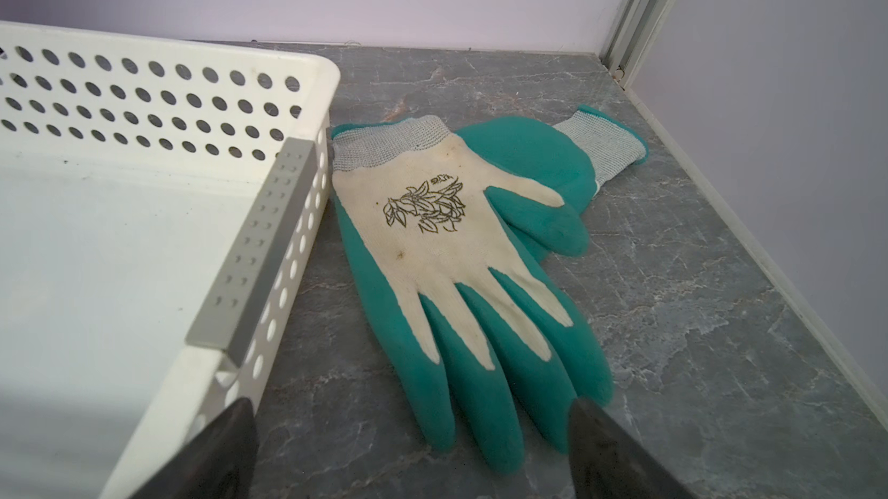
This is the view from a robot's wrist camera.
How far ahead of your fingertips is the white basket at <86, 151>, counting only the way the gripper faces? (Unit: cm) Estimated 16.5 centimetres.
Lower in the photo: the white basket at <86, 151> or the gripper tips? In the photo, the gripper tips appear lower than the white basket at <86, 151>.
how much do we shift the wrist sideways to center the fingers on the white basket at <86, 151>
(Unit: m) About 0.213 metres to the left.
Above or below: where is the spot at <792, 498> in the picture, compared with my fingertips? The spot at <792, 498> appears below the fingertips in the picture.
